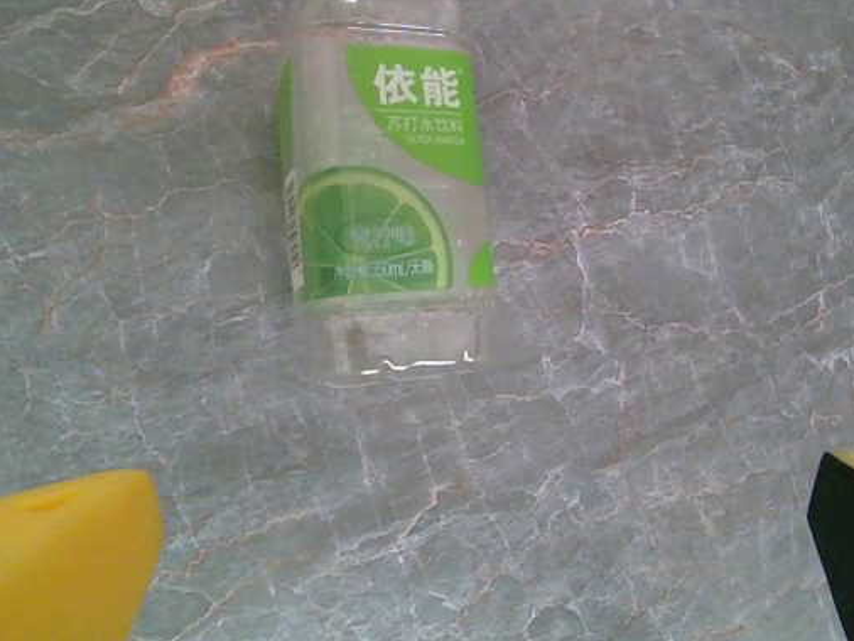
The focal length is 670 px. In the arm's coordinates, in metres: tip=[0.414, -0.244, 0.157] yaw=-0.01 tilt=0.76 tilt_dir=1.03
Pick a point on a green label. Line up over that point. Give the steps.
Green label: at (385, 139)
Where the gripper would land: (302, 419)
Gap right in the image ≈ 0.009 m
Gap up in the image ≈ 0.079 m
Image right, in the arm's axes = (cos(yaw), sin(yaw)) = (cos(-0.01), sin(-0.01)) = (1.000, -0.010)
Image up, in the arm's axes = (-sin(yaw), cos(yaw)) = (0.010, 1.000)
Move = gap right * image right + gap up * image up = 0.009 * (1.000, -0.010) + 0.079 * (0.010, 1.000) = (0.010, 0.079) m
Target = tip + move = (0.414, -0.244) + (0.010, 0.079) = (0.424, -0.165) m
Distance to move = sqrt(0.010^2 + 0.079^2) = 0.080 m
Lined up already (within 0.02 m)? 0.080 >= 0.02, so no
